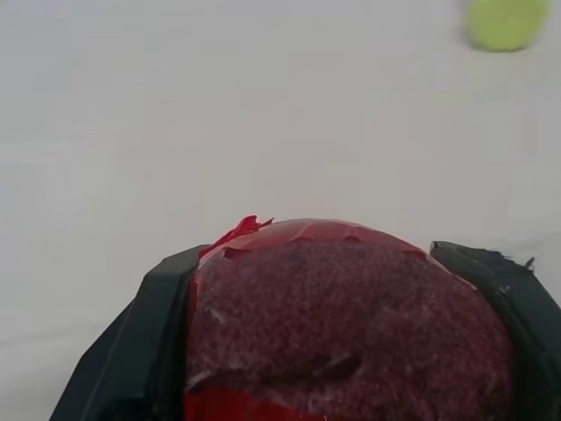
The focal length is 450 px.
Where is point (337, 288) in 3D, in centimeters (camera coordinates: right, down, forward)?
(0.8, 1.1, 6.4)

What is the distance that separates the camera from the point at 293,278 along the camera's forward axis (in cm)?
6.6

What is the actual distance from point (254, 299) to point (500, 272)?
43mm

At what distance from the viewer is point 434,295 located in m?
0.065

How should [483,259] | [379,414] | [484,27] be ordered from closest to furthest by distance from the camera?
[379,414]
[483,259]
[484,27]

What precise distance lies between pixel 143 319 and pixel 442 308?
4.4 centimetres

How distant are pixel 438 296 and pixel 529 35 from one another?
0.229m

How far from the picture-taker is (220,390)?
0.060m

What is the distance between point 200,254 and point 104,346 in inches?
1.02

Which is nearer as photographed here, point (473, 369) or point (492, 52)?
point (473, 369)

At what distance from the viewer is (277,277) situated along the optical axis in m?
0.067

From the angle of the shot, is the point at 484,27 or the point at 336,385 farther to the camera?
the point at 484,27

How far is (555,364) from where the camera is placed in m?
0.057

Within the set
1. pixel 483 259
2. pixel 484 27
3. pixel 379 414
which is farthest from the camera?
pixel 484 27

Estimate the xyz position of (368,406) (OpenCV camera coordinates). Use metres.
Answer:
(0.011, 0.025, 0.055)

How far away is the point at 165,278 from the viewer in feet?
0.247

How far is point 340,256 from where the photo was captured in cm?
6.9

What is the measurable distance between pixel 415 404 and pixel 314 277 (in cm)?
2.2

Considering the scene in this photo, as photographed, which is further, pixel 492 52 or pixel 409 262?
pixel 492 52

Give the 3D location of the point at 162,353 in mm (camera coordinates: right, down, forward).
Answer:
(-16, 20, 61)

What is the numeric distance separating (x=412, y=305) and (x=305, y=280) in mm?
16

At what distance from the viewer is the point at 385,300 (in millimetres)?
63

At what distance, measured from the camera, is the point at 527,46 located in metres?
0.251
